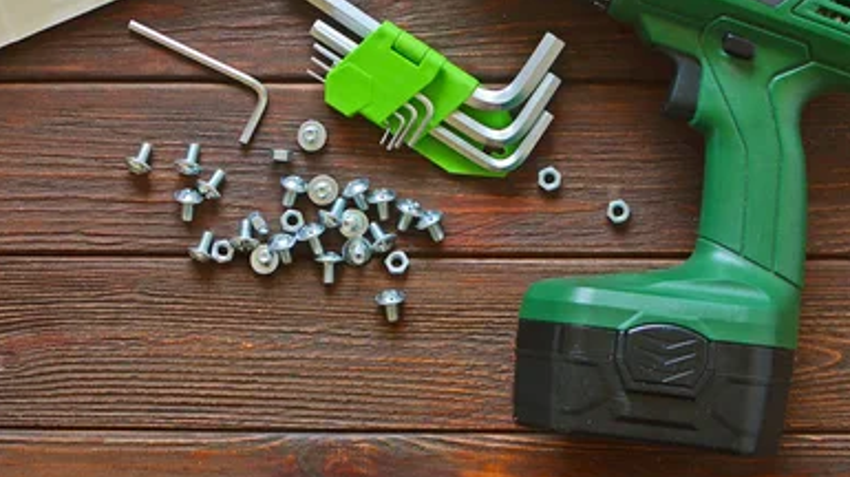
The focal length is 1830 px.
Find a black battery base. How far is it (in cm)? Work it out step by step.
Position in the image: (652, 385)
Edges: (517, 369), (787, 403)
Size in pixels = √((787 - 517)² + (403 - 369)²) = 272 px
True size ≈ 11.2 cm
Distance = focal length · true size / size in pixels = 1830 · 11.2 / 272 = 75.4 cm
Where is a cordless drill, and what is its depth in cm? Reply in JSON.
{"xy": [751, 151], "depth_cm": 77.4}
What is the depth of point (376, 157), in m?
0.83
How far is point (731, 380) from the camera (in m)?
0.76
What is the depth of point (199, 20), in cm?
83.3
